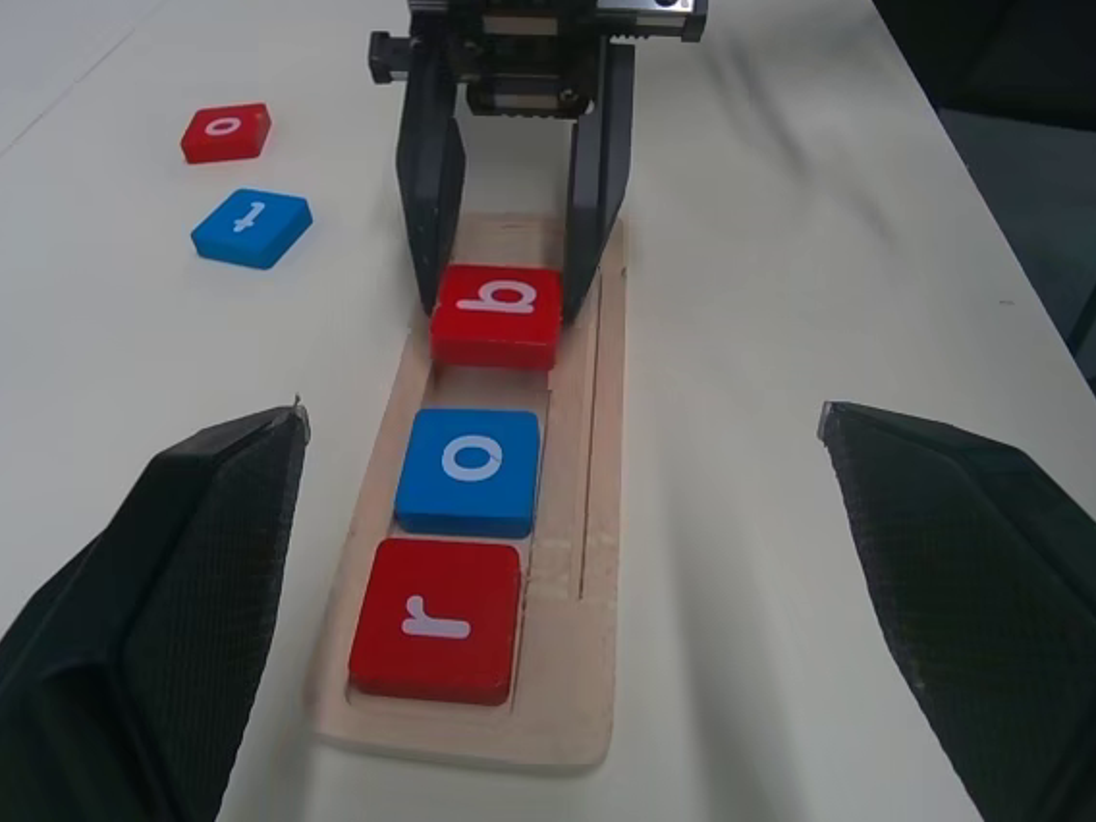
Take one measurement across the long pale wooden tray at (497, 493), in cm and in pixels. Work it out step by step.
Physical span ~ 5.9 cm
Edges: (362, 487), (618, 500)
Span in pixels = sqrt((618 - 362)**2 + (500 - 487)**2) = 256 px
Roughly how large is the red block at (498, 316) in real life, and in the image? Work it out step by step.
Physical span ~ 3.4 cm
Edges: (433, 313), (560, 320)
Span in pixels = sqrt((560 - 433)**2 + (320 - 313)**2) = 127 px
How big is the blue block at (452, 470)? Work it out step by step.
Physical span ~ 3.0 cm
Edges: (403, 468), (536, 476)
Span in pixels = sqrt((536 - 403)**2 + (476 - 468)**2) = 133 px
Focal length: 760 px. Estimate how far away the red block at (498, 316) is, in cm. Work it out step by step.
Distance from the camera = focal length * physical span / span in pixels = 760 * 3.4 / 127 = 20.3 cm
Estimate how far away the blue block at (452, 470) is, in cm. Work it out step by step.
Distance from the camera = focal length * physical span / span in pixels = 760 * 3.0 / 133 = 17.1 cm
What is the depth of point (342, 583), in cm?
16.0
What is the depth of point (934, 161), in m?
0.27
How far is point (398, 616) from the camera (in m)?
0.15
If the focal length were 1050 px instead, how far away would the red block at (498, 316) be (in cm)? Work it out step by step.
Distance from the camera = focal length * physical span / span in pixels = 1050 * 3.4 / 127 = 28.1 cm
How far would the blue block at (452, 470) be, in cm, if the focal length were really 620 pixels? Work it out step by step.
Distance from the camera = focal length * physical span / span in pixels = 620 * 3.0 / 133 = 14.0 cm
